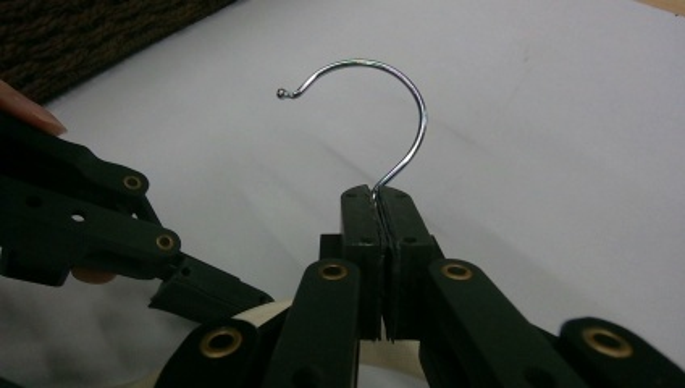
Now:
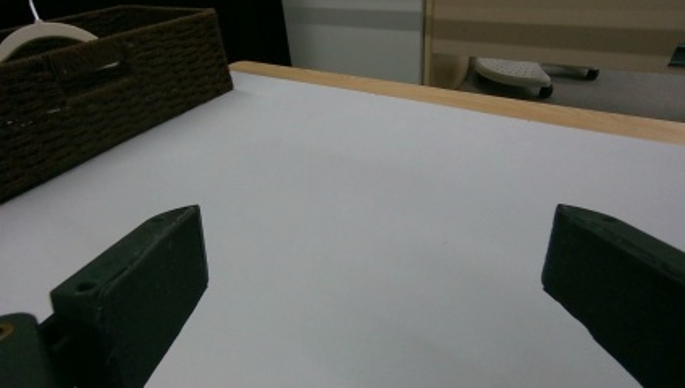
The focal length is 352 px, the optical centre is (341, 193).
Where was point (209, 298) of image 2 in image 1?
out of view
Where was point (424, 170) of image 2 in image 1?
out of view
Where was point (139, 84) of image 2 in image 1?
out of view
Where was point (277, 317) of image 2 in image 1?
out of view
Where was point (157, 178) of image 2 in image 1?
[211, 178]
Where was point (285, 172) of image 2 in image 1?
[515, 232]
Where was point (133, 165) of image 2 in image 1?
[160, 124]
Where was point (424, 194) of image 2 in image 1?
out of view
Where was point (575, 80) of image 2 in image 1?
out of view
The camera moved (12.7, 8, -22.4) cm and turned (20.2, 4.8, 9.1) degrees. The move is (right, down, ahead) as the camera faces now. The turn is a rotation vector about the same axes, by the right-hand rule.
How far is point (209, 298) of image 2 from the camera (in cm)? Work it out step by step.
Same point in image 1: out of view, so can't triangulate
Estimated depth ≈ 24.8 cm
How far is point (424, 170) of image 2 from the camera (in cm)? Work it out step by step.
Same point in image 1: out of view, so can't triangulate
Estimated depth ≈ 34.1 cm
